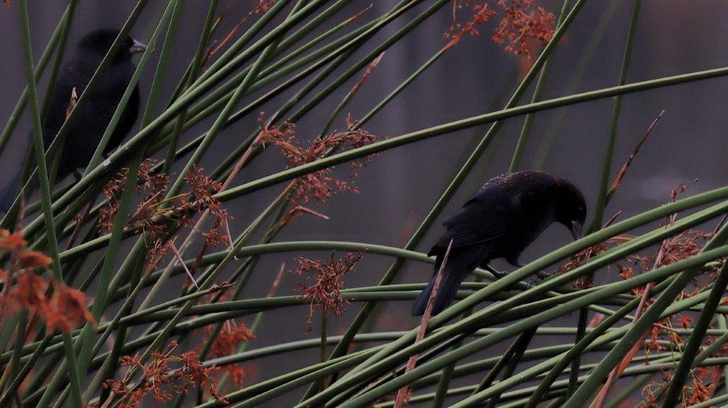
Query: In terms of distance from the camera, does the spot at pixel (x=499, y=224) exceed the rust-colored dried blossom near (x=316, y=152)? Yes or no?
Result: yes
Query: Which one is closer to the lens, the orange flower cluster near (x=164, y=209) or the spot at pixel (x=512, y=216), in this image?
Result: the orange flower cluster near (x=164, y=209)
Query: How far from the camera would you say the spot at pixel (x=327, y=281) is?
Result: 886 mm
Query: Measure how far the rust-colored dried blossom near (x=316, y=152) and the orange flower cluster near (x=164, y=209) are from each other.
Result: 115 mm
